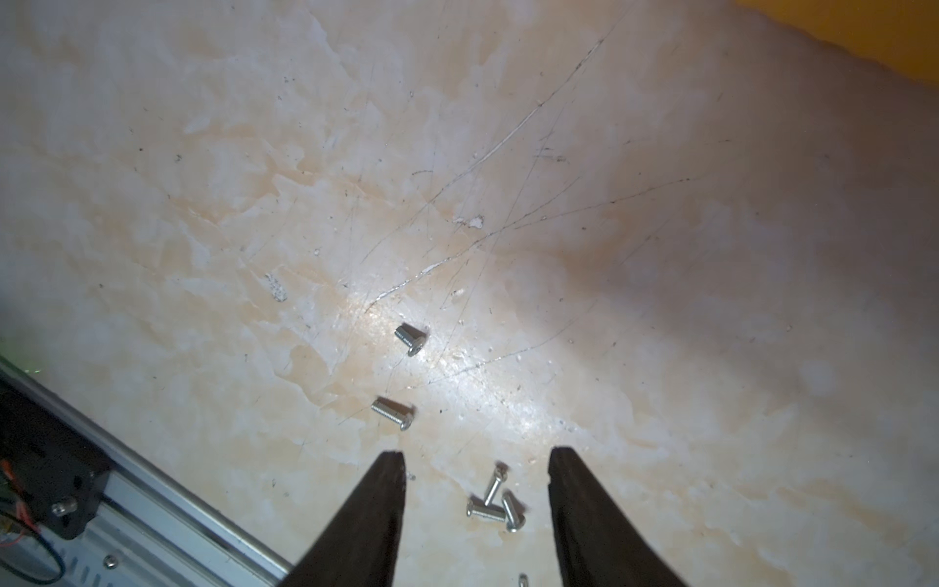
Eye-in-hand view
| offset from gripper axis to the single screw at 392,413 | 0.045 meters left, 0.050 meters down |
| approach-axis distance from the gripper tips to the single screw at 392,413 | 0.072 meters |
